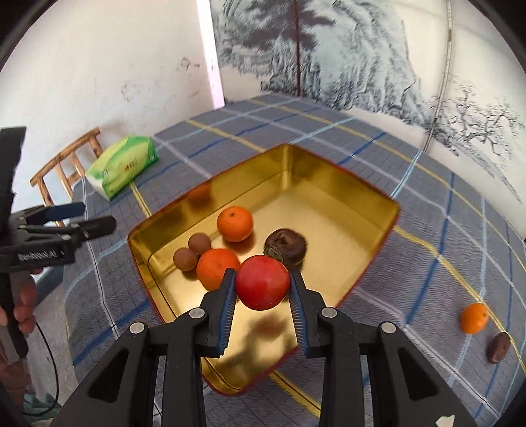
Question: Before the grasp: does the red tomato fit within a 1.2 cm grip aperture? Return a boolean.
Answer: False

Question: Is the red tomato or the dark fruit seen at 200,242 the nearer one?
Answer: The red tomato.

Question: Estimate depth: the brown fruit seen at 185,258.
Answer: 19 cm.

